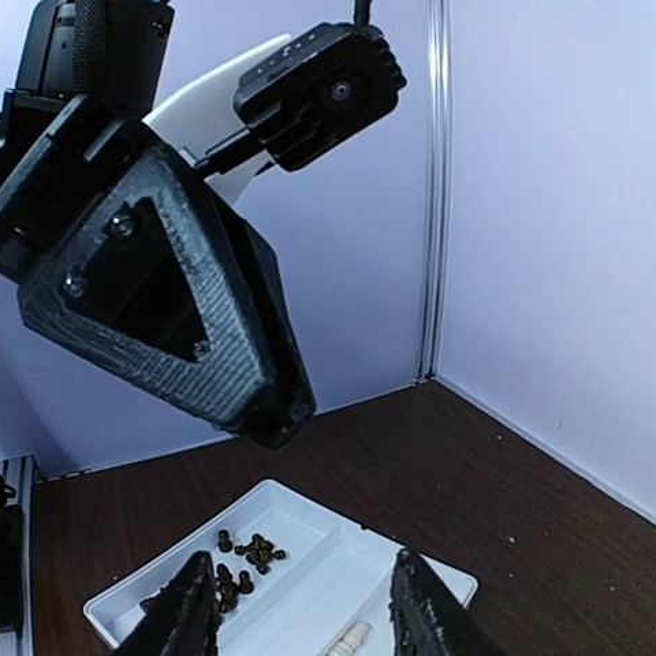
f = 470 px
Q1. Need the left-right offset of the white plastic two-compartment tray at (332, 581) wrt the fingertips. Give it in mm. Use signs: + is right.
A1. 34

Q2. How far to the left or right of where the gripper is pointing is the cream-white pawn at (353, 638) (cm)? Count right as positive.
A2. 4.8

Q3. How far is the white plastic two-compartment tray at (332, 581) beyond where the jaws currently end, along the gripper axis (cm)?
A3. 22.5

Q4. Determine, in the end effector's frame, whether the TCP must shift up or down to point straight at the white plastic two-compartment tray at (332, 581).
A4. down

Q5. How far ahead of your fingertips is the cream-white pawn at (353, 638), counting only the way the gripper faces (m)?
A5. 0.147

